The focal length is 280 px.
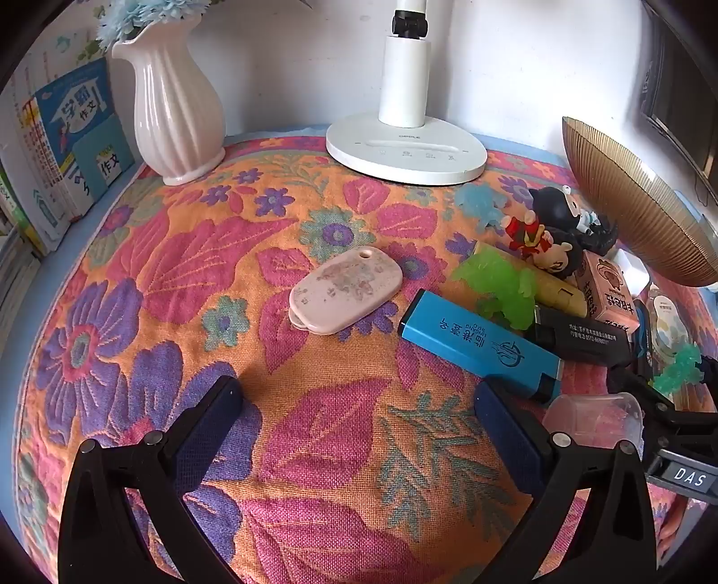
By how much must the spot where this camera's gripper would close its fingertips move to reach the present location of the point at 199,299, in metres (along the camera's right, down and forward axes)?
(-0.084, -0.035, 0.002)

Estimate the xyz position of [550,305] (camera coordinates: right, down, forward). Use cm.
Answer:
(10.9, 0.3, 12.7)

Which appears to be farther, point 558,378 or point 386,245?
point 386,245

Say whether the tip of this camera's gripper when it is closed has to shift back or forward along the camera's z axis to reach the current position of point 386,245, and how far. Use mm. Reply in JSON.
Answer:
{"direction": "forward", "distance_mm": 27}

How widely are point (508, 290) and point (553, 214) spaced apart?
99mm

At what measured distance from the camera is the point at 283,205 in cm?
18.1

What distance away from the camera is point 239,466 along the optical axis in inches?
3.44

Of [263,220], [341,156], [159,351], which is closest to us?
[159,351]

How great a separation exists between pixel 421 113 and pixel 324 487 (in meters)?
0.314

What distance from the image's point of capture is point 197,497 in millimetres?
76

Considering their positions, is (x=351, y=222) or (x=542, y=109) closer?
(x=351, y=222)

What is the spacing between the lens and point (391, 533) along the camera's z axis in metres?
0.074

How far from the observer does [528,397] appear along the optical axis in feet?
0.322

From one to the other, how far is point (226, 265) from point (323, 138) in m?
0.185

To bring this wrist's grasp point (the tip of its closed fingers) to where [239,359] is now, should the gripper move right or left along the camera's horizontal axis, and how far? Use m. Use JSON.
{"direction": "left", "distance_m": 0.052}

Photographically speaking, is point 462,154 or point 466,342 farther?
point 462,154

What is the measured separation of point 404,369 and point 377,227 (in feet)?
0.303

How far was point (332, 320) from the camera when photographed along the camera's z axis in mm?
119

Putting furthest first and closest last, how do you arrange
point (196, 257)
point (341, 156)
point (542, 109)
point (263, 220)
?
point (542, 109), point (341, 156), point (263, 220), point (196, 257)

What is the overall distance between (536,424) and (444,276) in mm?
94

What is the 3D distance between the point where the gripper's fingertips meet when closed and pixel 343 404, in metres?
0.026

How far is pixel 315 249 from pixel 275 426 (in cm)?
9.7

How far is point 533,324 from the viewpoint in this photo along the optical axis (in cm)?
11.5

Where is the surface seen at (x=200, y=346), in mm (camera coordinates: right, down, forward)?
(-75, 22, 117)

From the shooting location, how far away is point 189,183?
0.208 meters

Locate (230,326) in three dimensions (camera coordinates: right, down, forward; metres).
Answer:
(-0.061, 0.013, 0.124)

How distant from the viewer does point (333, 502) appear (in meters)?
0.082
